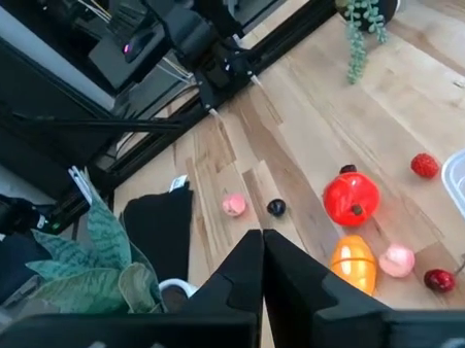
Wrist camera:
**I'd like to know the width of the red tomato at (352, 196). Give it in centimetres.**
5.7 cm

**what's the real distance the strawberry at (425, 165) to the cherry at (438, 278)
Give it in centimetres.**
12.4 cm or so.

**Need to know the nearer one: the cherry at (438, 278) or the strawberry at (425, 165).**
Looks like the cherry.

